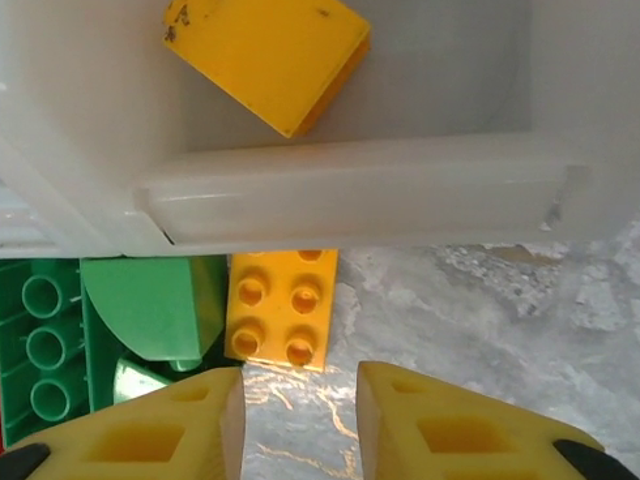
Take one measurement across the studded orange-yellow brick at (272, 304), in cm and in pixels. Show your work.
Real size ≈ 3.1 cm
Endpoints: (228, 299), (332, 311)
Size in pixels = √((332 − 228)² + (311 − 299)²) = 105 px
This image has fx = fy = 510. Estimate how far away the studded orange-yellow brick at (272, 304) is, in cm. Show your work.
Depth = focal length × real size / size in pixels = 510 × 3.1 / 105 = 15.1 cm
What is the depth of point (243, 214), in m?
0.116
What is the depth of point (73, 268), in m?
0.151
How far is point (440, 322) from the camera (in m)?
0.156
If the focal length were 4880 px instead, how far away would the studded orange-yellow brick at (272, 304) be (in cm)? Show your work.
Depth = focal length × real size / size in pixels = 4880 × 3.1 / 105 = 144.1 cm
